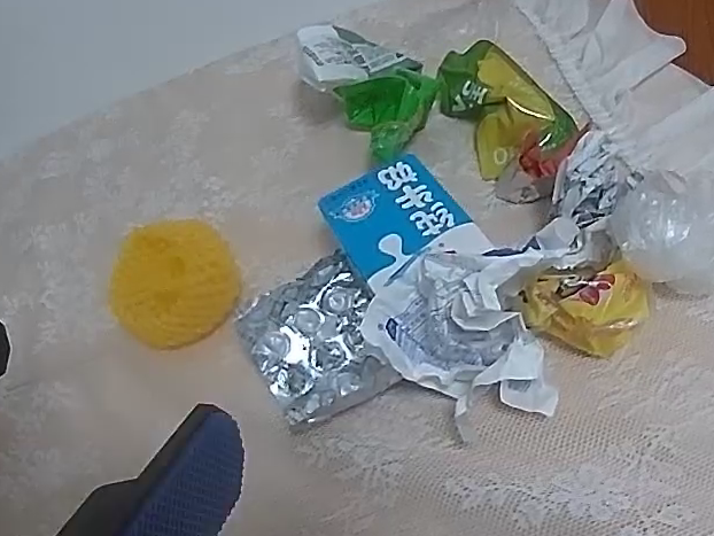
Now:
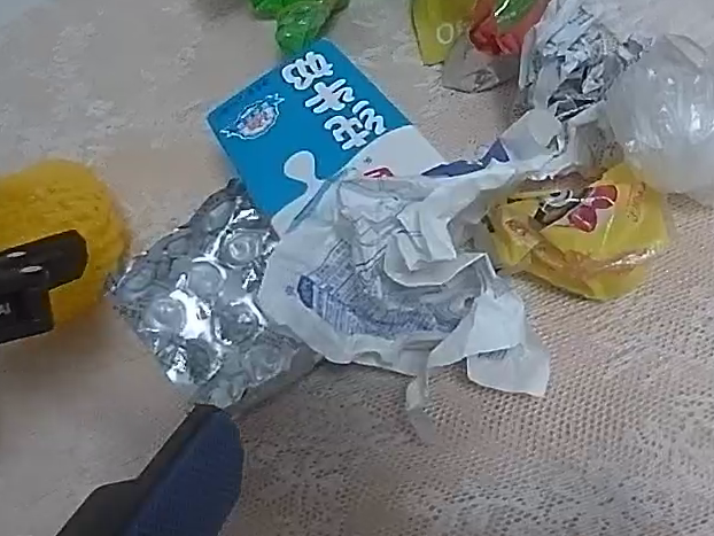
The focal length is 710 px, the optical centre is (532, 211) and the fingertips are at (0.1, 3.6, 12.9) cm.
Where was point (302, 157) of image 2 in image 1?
[392, 238]
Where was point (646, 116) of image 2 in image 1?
[637, 226]
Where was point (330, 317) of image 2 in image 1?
[406, 349]
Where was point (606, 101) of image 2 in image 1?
[613, 215]
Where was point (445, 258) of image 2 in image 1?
[494, 310]
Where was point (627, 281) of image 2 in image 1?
[617, 342]
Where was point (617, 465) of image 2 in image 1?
[600, 468]
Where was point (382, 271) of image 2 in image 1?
[449, 316]
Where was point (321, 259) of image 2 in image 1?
[405, 308]
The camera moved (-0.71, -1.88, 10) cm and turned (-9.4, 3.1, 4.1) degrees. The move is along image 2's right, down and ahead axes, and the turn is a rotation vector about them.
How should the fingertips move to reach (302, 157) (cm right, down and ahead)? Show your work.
Match in image 1: (392, 238)
Lens distortion: too large to triangulate
Depth by eye ≈ 25.0 cm
Right of the camera ≈ -8.4 cm
Down from the camera ≈ -2.0 cm
Offset = (right, down, depth) − fingertips = (-8.4, -2.0, 25.0) − (0.1, 3.6, 12.9) = (-8.5, -5.6, 12.1) cm
Is that point where the fingertips would close? no
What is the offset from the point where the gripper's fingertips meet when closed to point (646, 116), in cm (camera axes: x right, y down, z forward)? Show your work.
Match in image 1: (637, 226)
Lens distortion: small
With the camera's turn undone = (637, 226) rotated by (9.4, -3.1, -4.1) degrees = (596, 103)
Disparity in x = 596 − 646 = -50 px
Pixels from centre = 596 − 532 = 64 px
Depth = (focal length × move right − pixels from centre × move ahead) ÷ disparity = (710 × (-0.71) − 64 × 10) ÷ (-50) = (-504.1 − 640) ÷ (-50) = -1144.1 ÷ (-50) = 22.9 cm
Right of the camera = (x − centre x) × depth ÷ focal length = (646 − 532) × 22.9 ÷ 710 = 3.7 cm
Down from the camera = (y − centre y) × depth ÷ focal length = (116 − 211) × 22.9 ÷ 710 = -3.1 cm
Offset = (right, down, depth) − fingertips = (3.7, -3.1, 22.9) − (0.1, 3.6, 12.9) = (3.6, -6.7, 10.0) cm
Is that point where the fingertips would close? no
